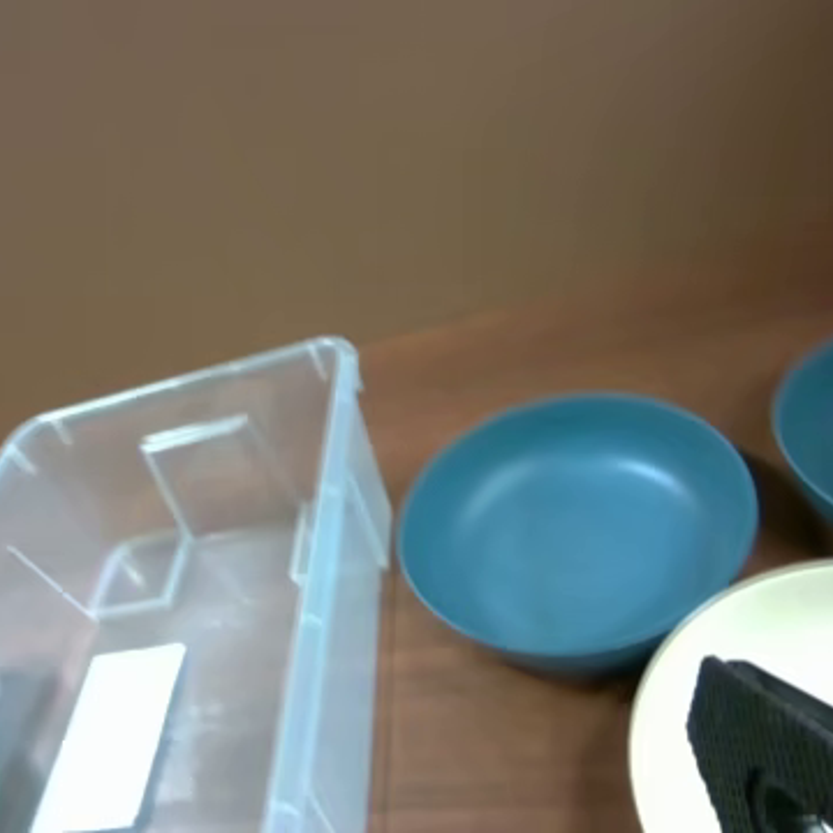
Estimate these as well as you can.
How far does the camera sit from the big blue bowl near [577, 517]? Use m.

The big blue bowl near [577, 517] has a depth from the camera of 0.483 meters.

